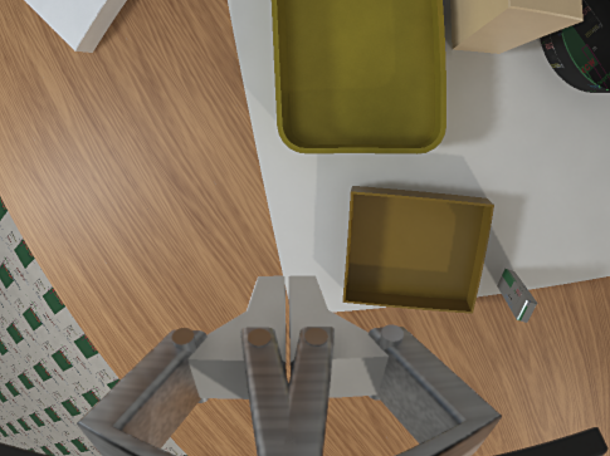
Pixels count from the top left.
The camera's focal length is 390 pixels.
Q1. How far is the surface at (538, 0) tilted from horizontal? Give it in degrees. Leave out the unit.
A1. 0

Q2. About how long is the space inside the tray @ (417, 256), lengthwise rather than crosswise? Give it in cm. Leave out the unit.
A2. 10.0

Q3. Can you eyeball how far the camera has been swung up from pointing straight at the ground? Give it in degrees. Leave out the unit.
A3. 20

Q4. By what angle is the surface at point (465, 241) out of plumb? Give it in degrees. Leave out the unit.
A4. 90

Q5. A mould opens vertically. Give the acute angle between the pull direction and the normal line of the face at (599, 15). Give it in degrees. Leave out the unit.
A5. 0

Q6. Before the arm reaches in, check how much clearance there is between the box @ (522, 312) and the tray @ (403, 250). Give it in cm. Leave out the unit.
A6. 2.2

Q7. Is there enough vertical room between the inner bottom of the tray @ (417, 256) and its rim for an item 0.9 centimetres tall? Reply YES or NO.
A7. YES

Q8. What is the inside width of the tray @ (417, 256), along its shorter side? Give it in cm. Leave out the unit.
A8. 8.3

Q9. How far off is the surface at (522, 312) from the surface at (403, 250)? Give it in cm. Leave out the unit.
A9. 10.2

